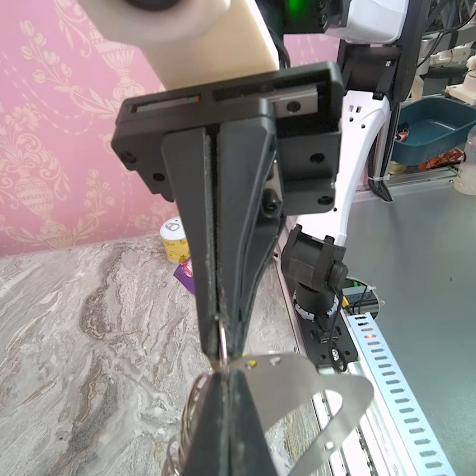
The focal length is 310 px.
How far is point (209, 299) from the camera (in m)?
0.104
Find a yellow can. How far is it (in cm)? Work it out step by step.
Location: (174, 239)
Edge pixels: (168, 220), (181, 263)
Size in the image = sqrt((181 - 168)^2 + (263 - 220)^2) = 45 px
Actual size: about 8.8 cm
Depth = focal length * actual size / size in the image = 310 * 8.8 / 45 = 60.6 cm
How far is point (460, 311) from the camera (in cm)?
47.8
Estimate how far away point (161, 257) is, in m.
0.658
